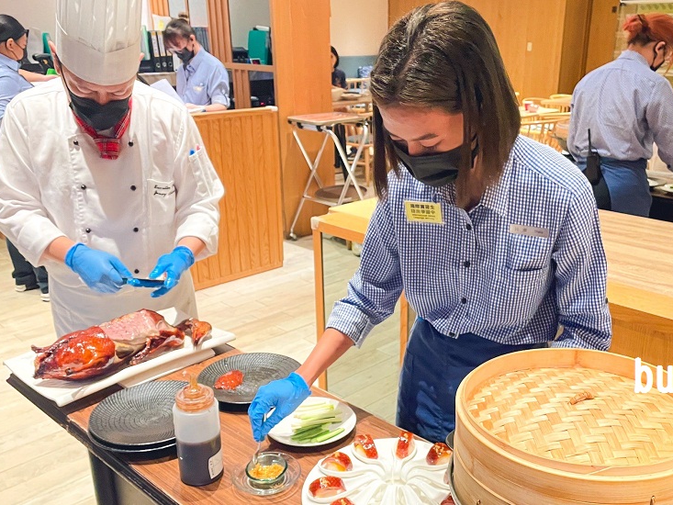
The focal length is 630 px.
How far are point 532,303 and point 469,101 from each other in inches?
16.4

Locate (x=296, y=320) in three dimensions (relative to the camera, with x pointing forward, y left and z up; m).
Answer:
(3.96, 0.25, -0.42)

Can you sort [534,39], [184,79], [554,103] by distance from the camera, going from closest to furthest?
[184,79]
[554,103]
[534,39]

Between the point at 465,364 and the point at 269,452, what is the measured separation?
43cm

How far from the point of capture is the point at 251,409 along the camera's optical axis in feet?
3.79

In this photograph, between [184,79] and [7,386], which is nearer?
[7,386]

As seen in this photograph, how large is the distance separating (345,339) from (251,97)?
16.1 feet

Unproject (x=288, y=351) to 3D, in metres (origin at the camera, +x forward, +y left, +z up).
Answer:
(3.52, 0.26, -0.54)

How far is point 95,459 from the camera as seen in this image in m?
1.42

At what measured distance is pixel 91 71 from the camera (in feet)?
5.40

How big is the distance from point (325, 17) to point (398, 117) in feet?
14.9

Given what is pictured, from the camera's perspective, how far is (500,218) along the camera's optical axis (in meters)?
1.17

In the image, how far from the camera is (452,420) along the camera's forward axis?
1376mm

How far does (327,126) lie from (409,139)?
3809 millimetres

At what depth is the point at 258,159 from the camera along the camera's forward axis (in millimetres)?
4597

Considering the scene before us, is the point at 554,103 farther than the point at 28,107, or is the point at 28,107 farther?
the point at 554,103

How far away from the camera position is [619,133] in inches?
127

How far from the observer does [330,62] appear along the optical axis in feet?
17.7

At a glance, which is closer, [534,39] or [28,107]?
[28,107]

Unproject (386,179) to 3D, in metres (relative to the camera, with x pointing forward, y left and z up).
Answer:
(1.29, -0.10, 0.15)

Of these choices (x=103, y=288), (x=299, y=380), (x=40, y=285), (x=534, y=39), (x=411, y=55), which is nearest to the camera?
(x=411, y=55)

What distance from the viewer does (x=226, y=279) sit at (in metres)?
4.65

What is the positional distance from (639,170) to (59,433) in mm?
3120
